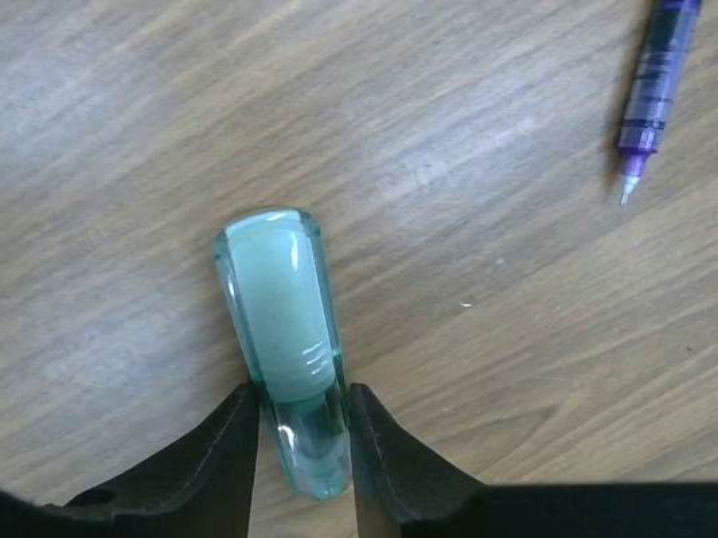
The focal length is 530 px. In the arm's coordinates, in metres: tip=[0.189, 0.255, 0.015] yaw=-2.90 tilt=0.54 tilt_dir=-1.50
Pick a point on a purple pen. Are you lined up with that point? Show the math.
Purple pen: at (659, 81)
Going straight down, the gripper lands at: (302, 395)
Gap right in the picture ≈ 0.090 m
Gap up in the picture ≈ 0.081 m
Picture right, in the arm's axes = (cos(yaw), sin(yaw)) = (cos(-2.90), sin(-2.90)) = (-0.971, -0.239)
Picture up, in the arm's axes = (-sin(yaw), cos(yaw)) = (0.239, -0.971)
Move = gap right × picture right + gap up × picture up = 0.090 × (-0.971, -0.239) + 0.081 × (0.239, -0.971) = (-0.068, -0.100) m
New position = tip + move = (0.189, 0.255) + (-0.068, -0.100) = (0.121, 0.155) m
Distance to move = √((-0.068)² + (-0.100)²) = 0.121 m
Lined up (within 0.02 m)? 0.121 ≥ 0.02, so no
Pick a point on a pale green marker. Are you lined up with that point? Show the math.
Pale green marker: at (280, 316)
Going straight down, the gripper lands at: (302, 395)
Gap right in the picture ≈ -0.005 m
Gap up in the picture ≈ 0.026 m
Picture right, in the arm's axes = (cos(yaw), sin(yaw)) = (cos(-2.90), sin(-2.90)) = (-0.971, -0.239)
Picture up, in the arm's axes = (-sin(yaw), cos(yaw)) = (0.239, -0.971)
Move = gap right × picture right + gap up × picture up = -0.005 × (-0.971, -0.239) + 0.026 × (0.239, -0.971) = (0.011, -0.024) m
New position = tip + move = (0.189, 0.255) + (0.011, -0.024) = (0.200, 0.231) m
Distance to move = √(0.011² + (-0.024)²) = 0.026 m
Lined up (within 0.02 m)? 0.026 ≥ 0.02, so no
